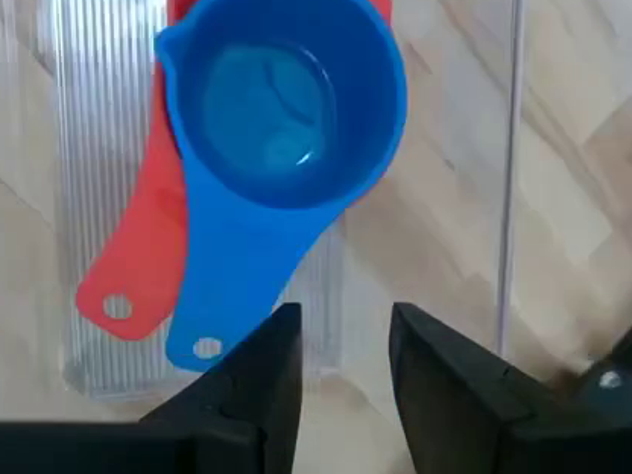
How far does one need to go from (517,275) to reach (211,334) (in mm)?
175

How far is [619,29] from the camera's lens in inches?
10.50

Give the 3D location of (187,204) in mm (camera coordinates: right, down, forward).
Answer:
(-40, -10, 155)

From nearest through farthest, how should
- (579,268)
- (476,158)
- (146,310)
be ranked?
(146,310)
(476,158)
(579,268)

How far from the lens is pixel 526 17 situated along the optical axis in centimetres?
25.1

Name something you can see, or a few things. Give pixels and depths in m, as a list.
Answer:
- red cup (135, 262): 0.161 m
- blue cup (278, 90): 0.195 m

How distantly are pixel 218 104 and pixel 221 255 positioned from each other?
6.4cm

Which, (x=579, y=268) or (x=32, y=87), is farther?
(x=579, y=268)

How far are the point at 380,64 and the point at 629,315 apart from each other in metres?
0.227

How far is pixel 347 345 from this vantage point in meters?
0.244

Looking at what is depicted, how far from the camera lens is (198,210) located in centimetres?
15.5

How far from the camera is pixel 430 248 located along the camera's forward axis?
250 millimetres

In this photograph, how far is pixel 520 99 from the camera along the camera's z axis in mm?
255

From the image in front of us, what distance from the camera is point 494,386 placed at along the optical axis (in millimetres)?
68

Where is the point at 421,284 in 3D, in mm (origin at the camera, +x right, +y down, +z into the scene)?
(53, 24, 251)

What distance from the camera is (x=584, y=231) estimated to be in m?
0.276

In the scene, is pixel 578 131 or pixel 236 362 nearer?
pixel 236 362

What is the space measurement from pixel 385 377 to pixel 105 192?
0.160m
